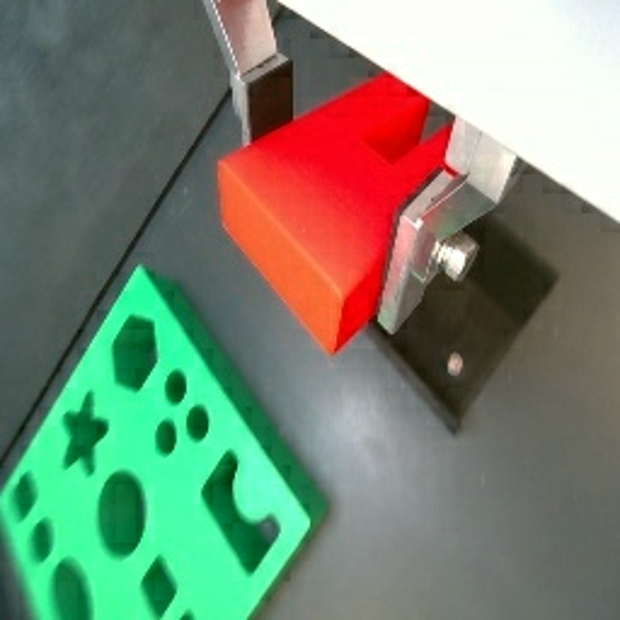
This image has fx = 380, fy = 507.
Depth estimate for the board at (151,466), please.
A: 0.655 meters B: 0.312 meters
B

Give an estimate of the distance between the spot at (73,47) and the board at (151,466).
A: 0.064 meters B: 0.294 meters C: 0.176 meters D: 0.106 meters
B

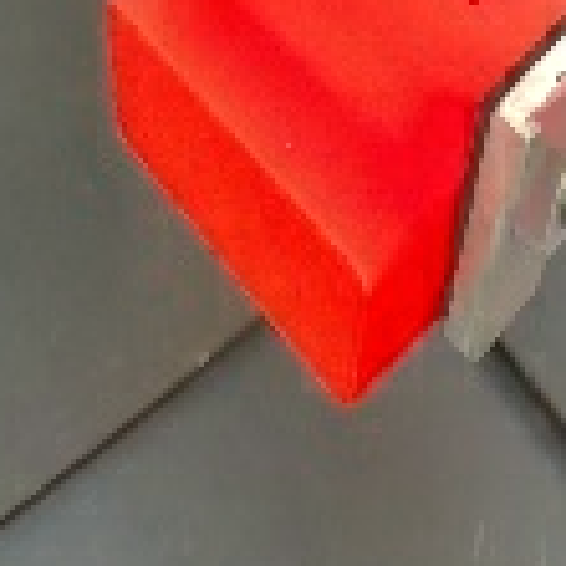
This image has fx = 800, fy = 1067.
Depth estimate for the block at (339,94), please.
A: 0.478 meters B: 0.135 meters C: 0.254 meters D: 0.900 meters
B

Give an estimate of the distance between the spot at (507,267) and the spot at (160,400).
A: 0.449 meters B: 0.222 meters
B

